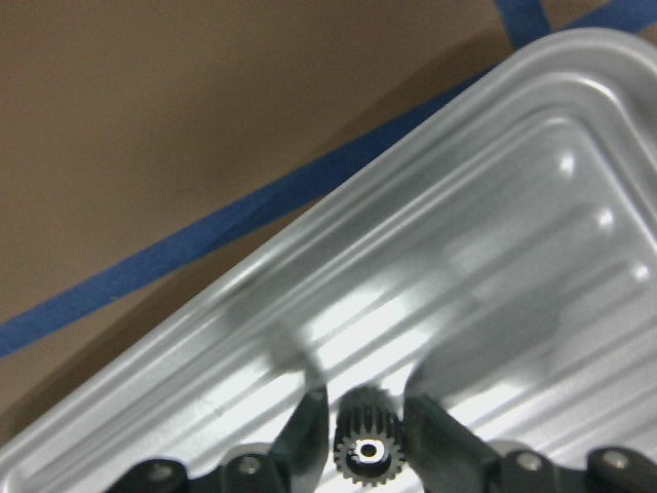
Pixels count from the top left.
Please give distance of the ribbed silver tray seen at (493, 206) from the surface at (429, 404). Spell it out.
six centimetres
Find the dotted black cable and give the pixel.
not in this picture
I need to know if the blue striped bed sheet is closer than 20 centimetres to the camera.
not visible
The bearing gear seen at (362, 447) and the surface at (48, 255): distance? Spell it out.
eleven centimetres
